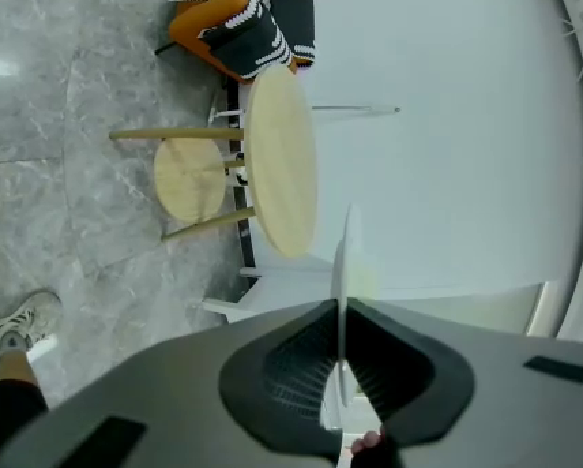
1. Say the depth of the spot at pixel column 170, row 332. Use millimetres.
The camera is 957 millimetres from the spot at pixel column 170, row 332.
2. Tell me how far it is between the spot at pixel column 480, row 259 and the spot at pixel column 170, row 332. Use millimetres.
About 1794 millimetres apart.
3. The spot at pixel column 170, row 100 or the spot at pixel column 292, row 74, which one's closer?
Going with the spot at pixel column 292, row 74.
